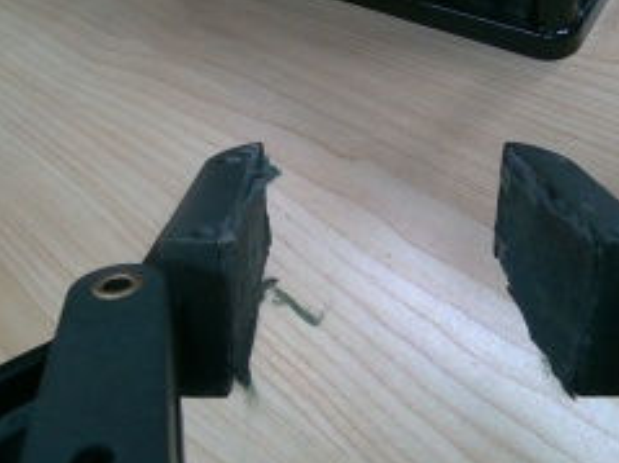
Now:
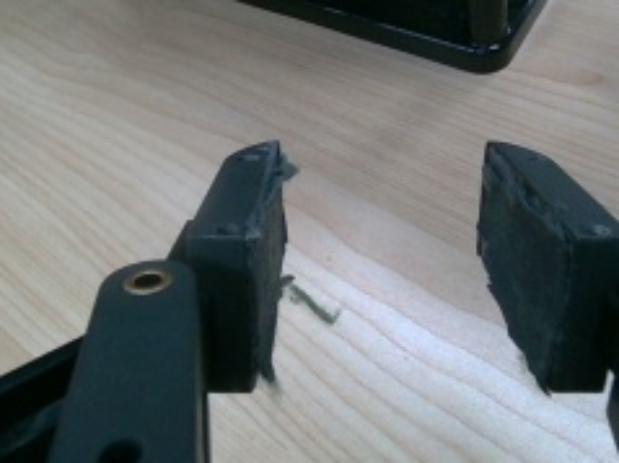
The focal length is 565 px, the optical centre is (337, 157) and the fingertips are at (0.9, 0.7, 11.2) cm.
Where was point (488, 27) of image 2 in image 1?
[557, 10]
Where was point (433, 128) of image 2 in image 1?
[497, 117]
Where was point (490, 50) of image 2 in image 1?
[559, 35]
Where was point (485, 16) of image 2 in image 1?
out of view
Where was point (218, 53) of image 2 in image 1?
[266, 38]
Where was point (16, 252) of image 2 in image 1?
[63, 241]
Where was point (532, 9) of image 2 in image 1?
out of view
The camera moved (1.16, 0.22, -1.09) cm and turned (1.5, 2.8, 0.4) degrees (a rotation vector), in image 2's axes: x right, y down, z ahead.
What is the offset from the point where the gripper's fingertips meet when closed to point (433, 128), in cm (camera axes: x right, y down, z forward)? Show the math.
In image 1: (497, 117)
Lens distortion: small
Without the rotation = (497, 117) rotated by (-1.5, -2.8, -0.4) degrees = (467, 131)
Parallax in x = 467 - 433 = 34 px
Pixels from centre = 467 - 337 = 130 px
Depth = (focal length * move right - pixels from centre * move ahead) / parallax = (565 * 1.16 - 130 * (-1.09)) / 34 = (655.4 - (-141.7)) / 34 = 797.1 / 34 = 23.4 cm
Right of the camera = (x - centre x) * depth / focal length = (433 - 337) * 23.4 / 565 = 4.0 cm
Down from the camera = (y - centre y) * depth / focal length = (128 - 157) * 23.4 / 565 = -1.2 cm
Offset = (right, down, depth) - fingertips = (4.0, -1.2, 23.4) - (0.9, 0.7, 11.2) = (3.1, -1.9, 12.2) cm
Between the fingers? no
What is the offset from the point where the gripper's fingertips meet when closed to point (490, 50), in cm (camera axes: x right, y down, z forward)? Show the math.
In image 1: (559, 35)
Lens distortion: small
Without the rotation = (559, 35) rotated by (-1.5, -2.8, -0.4) degrees = (526, 51)
Parallax in x = 526 - 490 = 36 px
Pixels from centre = 526 - 337 = 189 px
Depth = (focal length * move right - pixels from centre * move ahead) / parallax = (565 * 1.16 - 189 * (-1.09)) / 36 = (655.4 - (-206.01)) / 36 = 861.41 / 36 = 23.9 cm
Right of the camera = (x - centre x) * depth / focal length = (490 - 337) * 23.9 / 565 = 6.5 cm
Down from the camera = (y - centre y) * depth / focal length = (50 - 157) * 23.9 / 565 = -4.5 cm
Offset = (right, down, depth) - fingertips = (6.5, -4.5, 23.9) - (0.9, 0.7, 11.2) = (5.6, -5.2, 12.7) cm
Between the fingers? no
